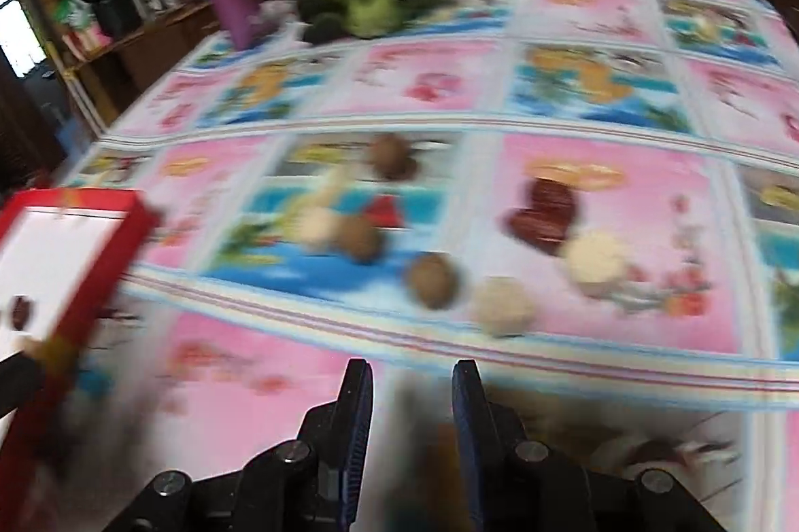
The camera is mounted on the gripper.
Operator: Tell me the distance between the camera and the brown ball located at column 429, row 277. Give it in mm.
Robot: The range from the camera to the brown ball located at column 429, row 277 is 158mm.
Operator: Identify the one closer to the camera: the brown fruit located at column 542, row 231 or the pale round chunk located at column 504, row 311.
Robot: Looking at the brown fruit located at column 542, row 231 and the pale round chunk located at column 504, row 311, what sits nearer the lens is the pale round chunk.
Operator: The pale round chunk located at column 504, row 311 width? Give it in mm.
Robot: The width across the pale round chunk located at column 504, row 311 works out to 24mm.
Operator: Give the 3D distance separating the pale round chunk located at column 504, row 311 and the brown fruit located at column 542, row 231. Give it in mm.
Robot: The distance of the pale round chunk located at column 504, row 311 from the brown fruit located at column 542, row 231 is about 43mm.
